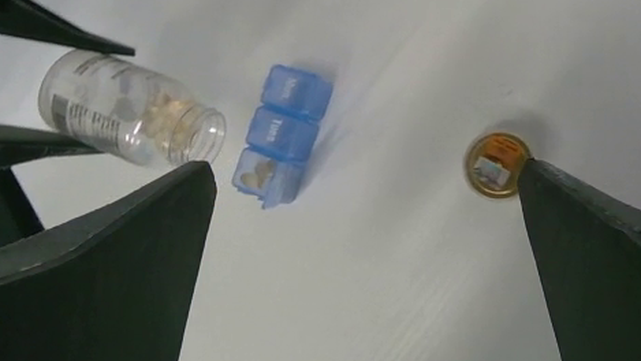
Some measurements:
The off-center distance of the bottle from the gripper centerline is 12.8 cm left.
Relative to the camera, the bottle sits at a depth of 27.4 cm.
